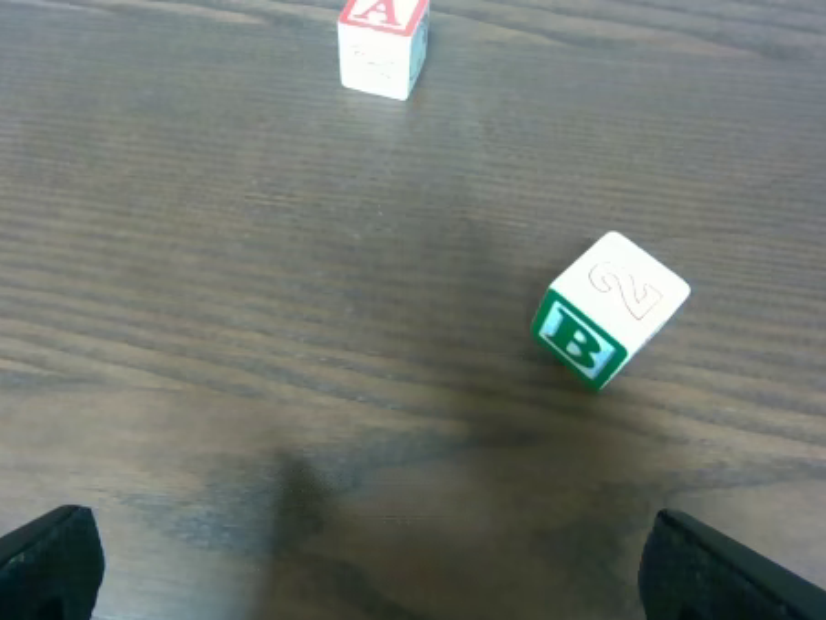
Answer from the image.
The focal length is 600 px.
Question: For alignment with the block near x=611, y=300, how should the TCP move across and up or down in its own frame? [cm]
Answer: right 7.2; up 0.4

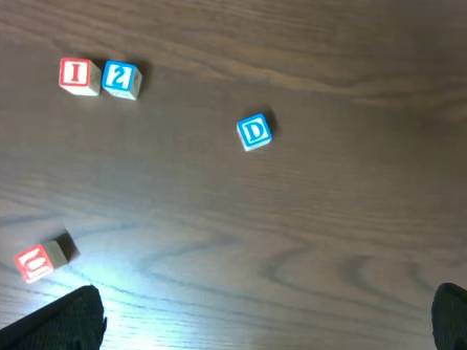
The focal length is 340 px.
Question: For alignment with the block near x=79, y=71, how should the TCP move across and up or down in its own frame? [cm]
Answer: left 19.3; up 3.5

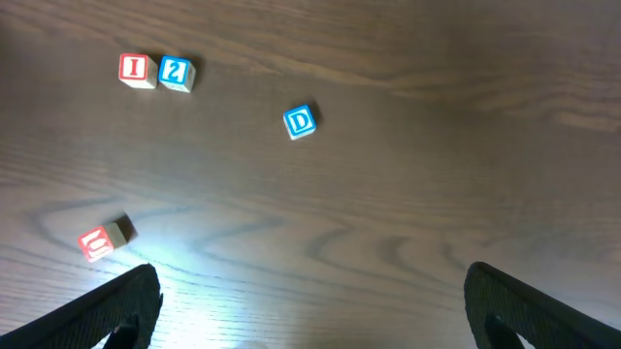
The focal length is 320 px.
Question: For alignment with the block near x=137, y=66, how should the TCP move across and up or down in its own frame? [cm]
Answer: left 19.3; up 3.5

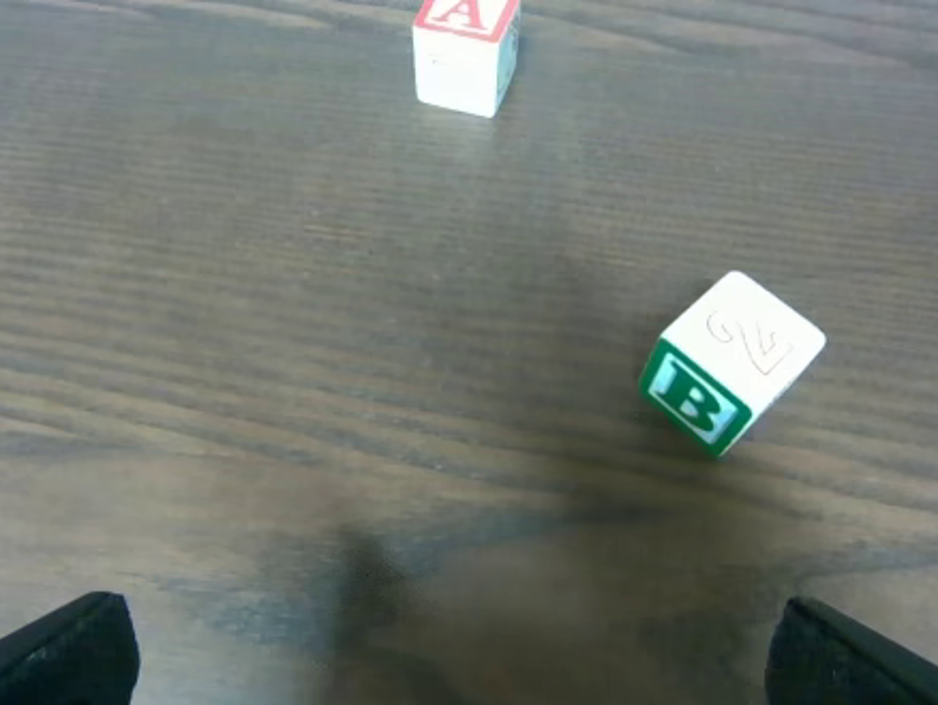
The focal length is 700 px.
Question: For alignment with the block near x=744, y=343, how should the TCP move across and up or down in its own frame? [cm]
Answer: right 7.5; up 0.6

